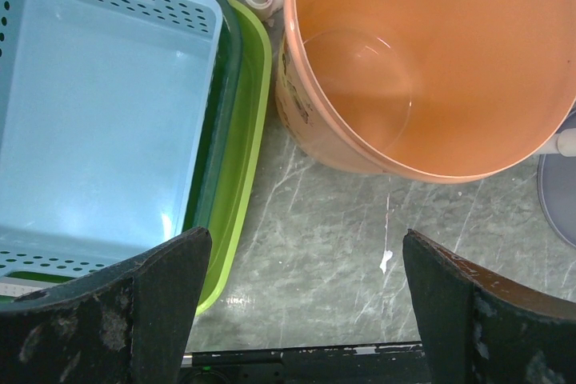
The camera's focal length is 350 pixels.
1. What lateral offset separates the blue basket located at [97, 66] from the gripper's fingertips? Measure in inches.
left: 9
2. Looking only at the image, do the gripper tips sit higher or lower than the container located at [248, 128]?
lower
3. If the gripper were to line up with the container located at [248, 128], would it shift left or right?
left
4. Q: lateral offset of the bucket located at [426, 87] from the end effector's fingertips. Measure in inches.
right: 6
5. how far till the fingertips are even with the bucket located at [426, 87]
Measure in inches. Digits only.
13
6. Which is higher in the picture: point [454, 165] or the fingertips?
point [454, 165]
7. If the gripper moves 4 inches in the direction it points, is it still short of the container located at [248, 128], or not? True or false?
true
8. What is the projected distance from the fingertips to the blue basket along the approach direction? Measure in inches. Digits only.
10
